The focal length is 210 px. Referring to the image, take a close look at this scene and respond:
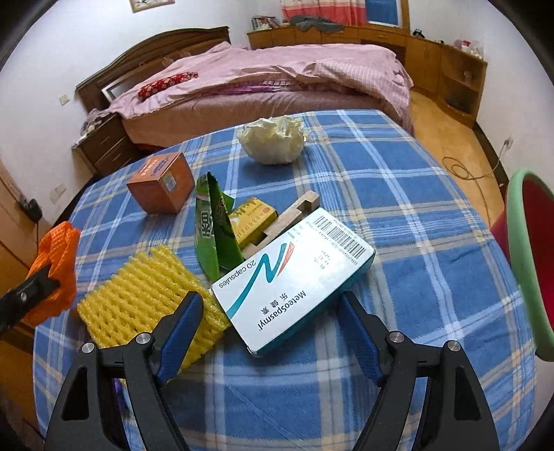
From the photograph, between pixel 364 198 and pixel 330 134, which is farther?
pixel 330 134

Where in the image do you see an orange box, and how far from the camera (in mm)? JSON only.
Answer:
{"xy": [160, 182], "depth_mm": 162}

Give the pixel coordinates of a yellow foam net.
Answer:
(148, 295)

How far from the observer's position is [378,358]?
64mm

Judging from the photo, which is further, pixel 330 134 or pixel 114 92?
pixel 114 92

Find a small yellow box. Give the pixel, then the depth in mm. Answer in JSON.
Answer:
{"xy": [252, 216], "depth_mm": 148}

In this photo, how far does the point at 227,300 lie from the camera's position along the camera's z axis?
0.371 ft

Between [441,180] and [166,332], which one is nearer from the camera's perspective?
[166,332]

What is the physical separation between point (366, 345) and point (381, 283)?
58 mm

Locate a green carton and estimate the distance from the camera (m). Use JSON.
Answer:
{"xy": [215, 228], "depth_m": 0.130}

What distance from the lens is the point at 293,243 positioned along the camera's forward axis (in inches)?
4.99

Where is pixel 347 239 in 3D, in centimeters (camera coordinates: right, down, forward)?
(4.4, 0.1, 12.1)

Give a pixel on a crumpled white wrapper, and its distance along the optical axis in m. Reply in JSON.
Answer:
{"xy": [273, 138], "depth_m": 0.179}

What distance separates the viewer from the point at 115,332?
0.303ft

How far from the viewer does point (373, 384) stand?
8.7cm

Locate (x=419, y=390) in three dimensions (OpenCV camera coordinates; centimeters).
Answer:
(8.3, 8.6, 7.6)

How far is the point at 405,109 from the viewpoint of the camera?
1.574 feet

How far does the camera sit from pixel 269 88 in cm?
66.9

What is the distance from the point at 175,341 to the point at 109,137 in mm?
1820

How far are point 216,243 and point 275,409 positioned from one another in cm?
10.6

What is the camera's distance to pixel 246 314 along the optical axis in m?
0.106

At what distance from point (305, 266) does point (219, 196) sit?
0.066 meters
